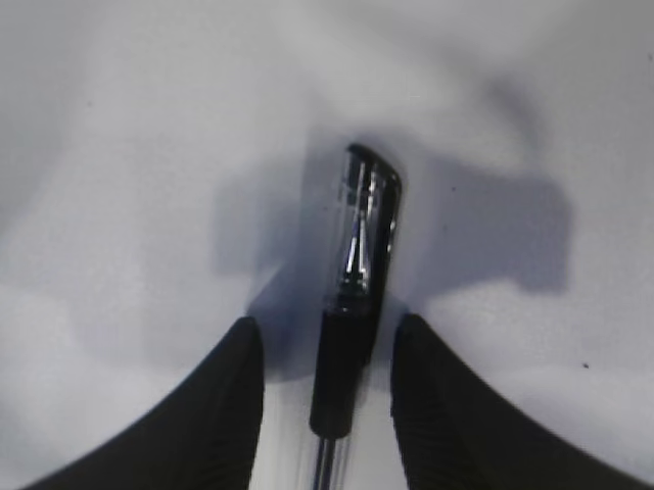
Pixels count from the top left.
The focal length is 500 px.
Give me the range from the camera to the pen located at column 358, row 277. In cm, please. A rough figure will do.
11cm
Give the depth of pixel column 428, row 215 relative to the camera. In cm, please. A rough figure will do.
11cm
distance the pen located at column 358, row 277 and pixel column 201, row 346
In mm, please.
44mm
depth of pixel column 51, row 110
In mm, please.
109mm
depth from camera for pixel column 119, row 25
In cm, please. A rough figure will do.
10cm
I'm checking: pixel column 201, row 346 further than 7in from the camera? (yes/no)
no
